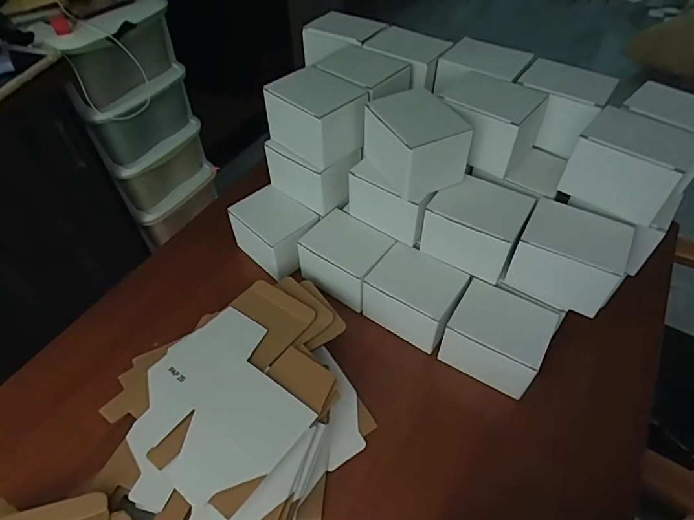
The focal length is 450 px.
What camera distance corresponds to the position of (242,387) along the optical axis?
20.43 inches

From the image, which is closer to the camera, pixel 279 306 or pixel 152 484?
pixel 152 484

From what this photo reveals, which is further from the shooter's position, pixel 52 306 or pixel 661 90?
pixel 52 306

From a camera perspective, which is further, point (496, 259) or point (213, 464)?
point (496, 259)

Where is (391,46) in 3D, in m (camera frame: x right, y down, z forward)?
(0.071, -0.343, 0.719)

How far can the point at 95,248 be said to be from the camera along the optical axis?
4.060 feet

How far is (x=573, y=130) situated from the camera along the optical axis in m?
0.57

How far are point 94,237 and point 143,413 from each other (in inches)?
35.42

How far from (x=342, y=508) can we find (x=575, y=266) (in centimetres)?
37.7

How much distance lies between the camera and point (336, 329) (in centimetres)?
58.9

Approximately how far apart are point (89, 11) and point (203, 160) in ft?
1.72

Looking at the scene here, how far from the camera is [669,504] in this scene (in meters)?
0.62

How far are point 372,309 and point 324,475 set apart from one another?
21.9 centimetres

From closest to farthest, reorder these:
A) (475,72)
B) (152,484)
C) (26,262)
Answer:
(152,484) → (475,72) → (26,262)

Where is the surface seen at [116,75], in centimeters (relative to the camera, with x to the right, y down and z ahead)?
(-56.2, -44.8, 108.7)

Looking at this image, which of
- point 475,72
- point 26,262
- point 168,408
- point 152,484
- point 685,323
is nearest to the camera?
point 152,484

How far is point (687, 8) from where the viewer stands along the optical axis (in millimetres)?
1929

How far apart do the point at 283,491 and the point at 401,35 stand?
0.66 m

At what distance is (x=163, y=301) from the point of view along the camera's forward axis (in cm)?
67.7

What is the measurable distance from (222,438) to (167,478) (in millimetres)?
62

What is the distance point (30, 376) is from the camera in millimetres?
632

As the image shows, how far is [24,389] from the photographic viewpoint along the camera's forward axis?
0.62 metres

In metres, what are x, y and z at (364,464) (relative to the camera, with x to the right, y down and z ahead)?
(0.020, 0.241, 0.527)
